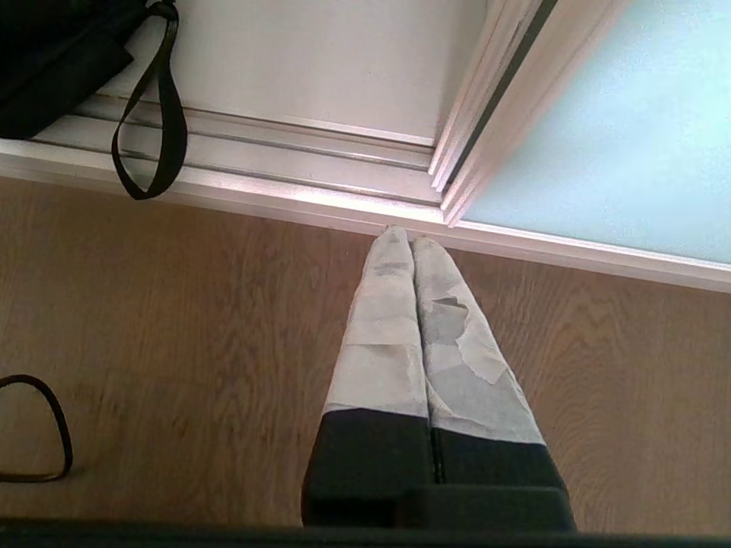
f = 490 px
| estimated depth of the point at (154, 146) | 21.4 inches |
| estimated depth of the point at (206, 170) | 21.4 inches |
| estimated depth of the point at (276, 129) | 21.7 inches |
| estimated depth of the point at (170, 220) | 23.5 inches |
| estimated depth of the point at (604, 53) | 9.7 inches |
